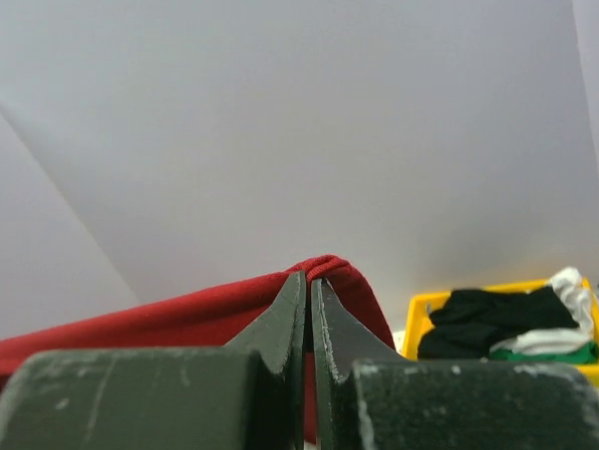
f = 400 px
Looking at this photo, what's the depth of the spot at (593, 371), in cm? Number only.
61.9
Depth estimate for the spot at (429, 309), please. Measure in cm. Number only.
94.2
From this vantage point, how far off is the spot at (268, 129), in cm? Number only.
85.2
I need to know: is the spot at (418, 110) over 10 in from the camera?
yes
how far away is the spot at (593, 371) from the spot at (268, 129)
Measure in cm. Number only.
74.4
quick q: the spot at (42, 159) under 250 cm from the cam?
yes
